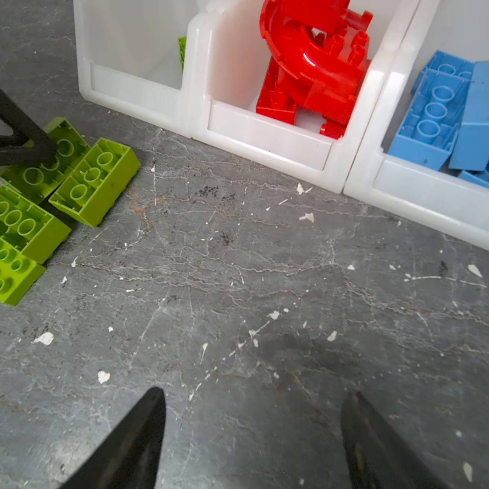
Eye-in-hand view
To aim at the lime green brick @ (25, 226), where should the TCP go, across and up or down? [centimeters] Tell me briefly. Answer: Shift it 16.6 cm left and 0.7 cm up.
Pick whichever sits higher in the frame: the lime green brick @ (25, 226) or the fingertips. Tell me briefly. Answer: The lime green brick @ (25, 226) is higher in the frame.
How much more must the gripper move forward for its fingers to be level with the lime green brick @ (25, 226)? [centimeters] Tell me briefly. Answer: Looks like 12.5 cm.
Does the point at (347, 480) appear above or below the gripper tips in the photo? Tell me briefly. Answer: The point at (347, 480) appears below the gripper tips in the photo.
